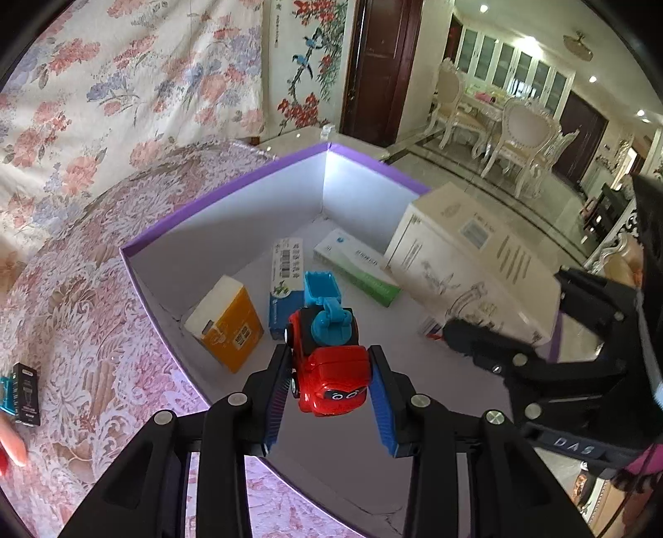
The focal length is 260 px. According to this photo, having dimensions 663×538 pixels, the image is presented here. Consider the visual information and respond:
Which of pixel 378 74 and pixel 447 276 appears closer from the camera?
pixel 447 276

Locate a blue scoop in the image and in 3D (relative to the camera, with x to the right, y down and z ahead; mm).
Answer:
[332, 327], at (2, 18, 113)

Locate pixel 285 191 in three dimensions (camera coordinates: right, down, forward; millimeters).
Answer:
(-45, -101, 255)

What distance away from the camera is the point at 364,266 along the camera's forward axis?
273 millimetres

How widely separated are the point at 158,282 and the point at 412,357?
0.247 metres

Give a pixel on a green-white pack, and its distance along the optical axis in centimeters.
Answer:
(356, 265), 27.3 centimeters

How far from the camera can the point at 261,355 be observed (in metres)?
0.224

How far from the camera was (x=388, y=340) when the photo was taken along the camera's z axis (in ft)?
0.803

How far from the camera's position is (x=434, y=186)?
1769mm

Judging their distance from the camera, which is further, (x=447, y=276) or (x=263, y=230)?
(x=263, y=230)

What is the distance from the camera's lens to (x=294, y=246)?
269 mm

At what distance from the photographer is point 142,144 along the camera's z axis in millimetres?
527

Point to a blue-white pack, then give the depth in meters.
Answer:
(284, 282), 0.242 meters

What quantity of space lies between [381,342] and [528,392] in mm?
172

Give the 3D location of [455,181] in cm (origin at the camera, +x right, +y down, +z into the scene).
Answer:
(111.6, -92.0, 189.6)

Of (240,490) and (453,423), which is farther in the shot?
(453,423)

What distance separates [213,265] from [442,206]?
212 millimetres

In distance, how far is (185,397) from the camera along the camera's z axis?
19.6 cm

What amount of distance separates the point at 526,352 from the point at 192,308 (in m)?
0.281

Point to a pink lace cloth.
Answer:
(83,290)

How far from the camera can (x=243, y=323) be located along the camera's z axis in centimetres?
19.0

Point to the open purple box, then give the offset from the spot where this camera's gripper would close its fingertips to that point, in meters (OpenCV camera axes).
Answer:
[234,186], offset (-0.081, -0.122, 0.069)

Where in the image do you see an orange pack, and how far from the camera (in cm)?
(226, 323), 16.8 cm
